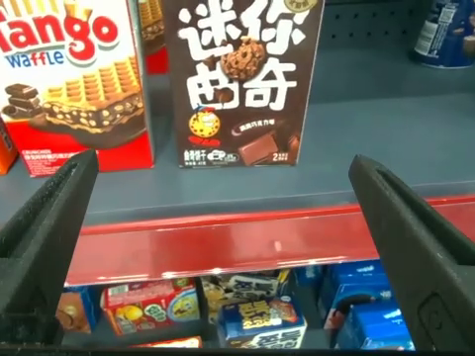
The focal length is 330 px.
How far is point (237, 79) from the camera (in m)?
0.198
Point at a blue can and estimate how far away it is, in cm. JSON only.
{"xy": [460, 20], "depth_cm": 34.6}
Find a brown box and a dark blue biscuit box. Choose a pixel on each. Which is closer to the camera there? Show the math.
Brown box: pixel (240, 43), depth ≈ 18.5 cm
Dark blue biscuit box: pixel (260, 324), depth ≈ 40.1 cm
Comparison: 18.5 < 40.1
Closer: brown box
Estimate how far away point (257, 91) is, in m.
0.202
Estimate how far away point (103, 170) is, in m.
0.232
